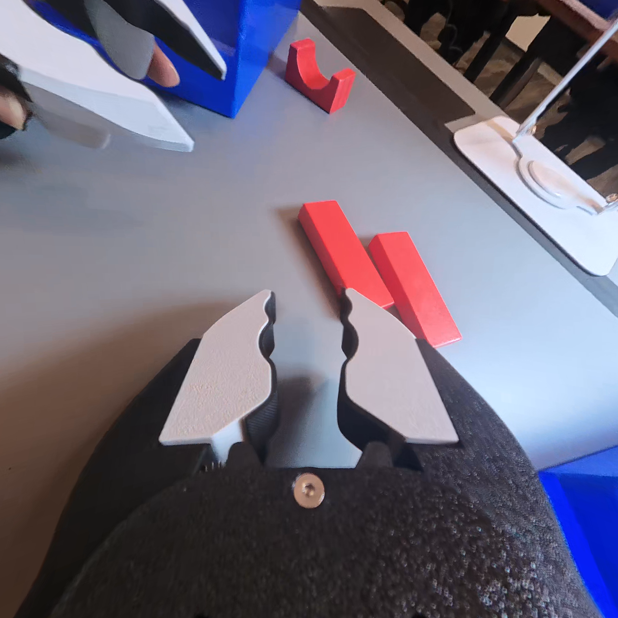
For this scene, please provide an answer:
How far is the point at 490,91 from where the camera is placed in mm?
2351

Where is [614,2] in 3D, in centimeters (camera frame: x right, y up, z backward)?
(112.6, 112.9, -95.5)

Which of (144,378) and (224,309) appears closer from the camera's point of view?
(144,378)

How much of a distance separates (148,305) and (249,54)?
199 mm

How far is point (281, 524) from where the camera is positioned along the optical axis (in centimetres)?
4.5

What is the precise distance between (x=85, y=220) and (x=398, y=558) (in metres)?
0.21

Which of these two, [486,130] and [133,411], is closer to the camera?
[133,411]

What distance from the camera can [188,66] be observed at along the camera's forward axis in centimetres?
18.6

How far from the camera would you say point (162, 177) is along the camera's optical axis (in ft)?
0.59

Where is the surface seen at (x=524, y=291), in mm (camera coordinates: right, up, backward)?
(192, 15, -232)

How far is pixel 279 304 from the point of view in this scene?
165 millimetres

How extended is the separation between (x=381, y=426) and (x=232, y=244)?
14.8 centimetres

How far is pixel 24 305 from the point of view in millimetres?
128

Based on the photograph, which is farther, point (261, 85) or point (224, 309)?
point (261, 85)

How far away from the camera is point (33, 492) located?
4.07 inches

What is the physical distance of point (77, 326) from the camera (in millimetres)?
131

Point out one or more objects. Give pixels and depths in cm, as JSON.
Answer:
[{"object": "red arch block", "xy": [319, 80], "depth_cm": 26.7}]

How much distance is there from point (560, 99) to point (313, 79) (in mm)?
2908
